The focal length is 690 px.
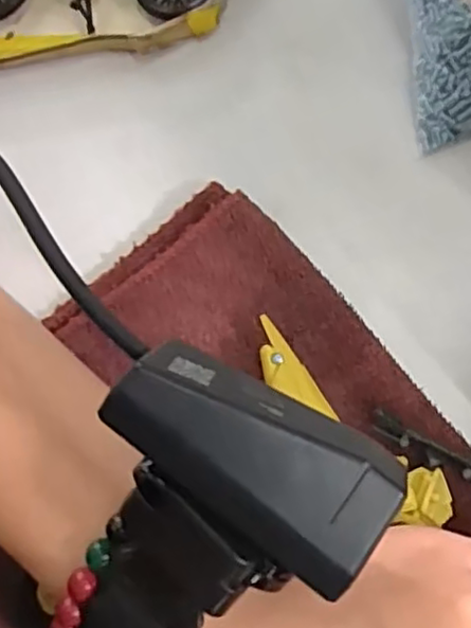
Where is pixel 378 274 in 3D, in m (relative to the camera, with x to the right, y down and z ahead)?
(0.058, -0.016, 0.276)

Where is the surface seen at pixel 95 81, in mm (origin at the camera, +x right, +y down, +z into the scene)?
(-64, -106, 311)

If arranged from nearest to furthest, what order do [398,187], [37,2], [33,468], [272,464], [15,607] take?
[272,464] < [33,468] < [15,607] < [398,187] < [37,2]

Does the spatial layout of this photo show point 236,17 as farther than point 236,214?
Yes

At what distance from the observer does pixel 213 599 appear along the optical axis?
167 mm

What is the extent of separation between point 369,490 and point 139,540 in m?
0.057

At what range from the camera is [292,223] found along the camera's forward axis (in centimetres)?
28.3

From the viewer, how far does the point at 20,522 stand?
0.200 m

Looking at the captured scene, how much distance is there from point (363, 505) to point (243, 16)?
233mm

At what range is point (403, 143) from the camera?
0.931 ft

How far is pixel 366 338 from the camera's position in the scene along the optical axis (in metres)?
0.260

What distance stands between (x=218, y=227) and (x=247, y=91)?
0.224 feet

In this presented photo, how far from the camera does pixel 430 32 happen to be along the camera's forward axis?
267 mm

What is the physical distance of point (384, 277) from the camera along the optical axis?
0.904 ft

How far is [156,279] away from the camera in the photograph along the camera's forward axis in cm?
27.5

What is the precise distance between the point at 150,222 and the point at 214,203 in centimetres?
3.0

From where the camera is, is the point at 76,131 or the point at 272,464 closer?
the point at 272,464

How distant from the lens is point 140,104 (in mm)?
306

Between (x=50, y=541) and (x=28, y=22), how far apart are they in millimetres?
235

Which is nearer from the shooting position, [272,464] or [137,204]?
[272,464]

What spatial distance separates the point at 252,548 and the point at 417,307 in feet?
0.458

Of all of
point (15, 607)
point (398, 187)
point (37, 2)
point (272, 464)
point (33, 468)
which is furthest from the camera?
point (37, 2)

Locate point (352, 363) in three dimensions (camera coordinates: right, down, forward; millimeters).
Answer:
(44, 18, 258)
